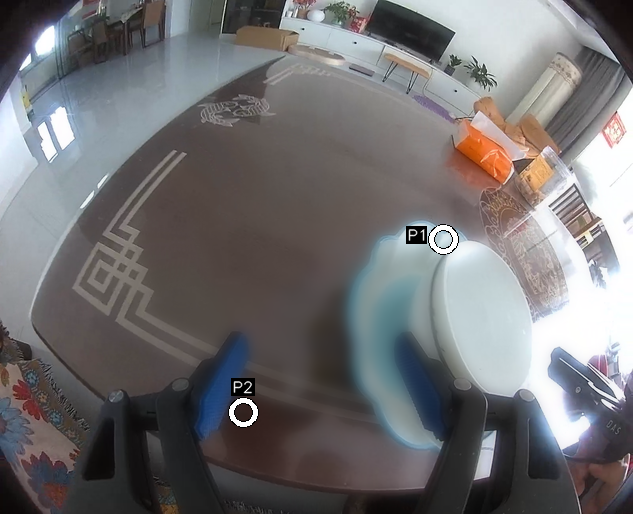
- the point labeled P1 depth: 18.7 centimeters.
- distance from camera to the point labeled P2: 13.9 centimeters.
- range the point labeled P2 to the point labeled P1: 20.5 centimeters.
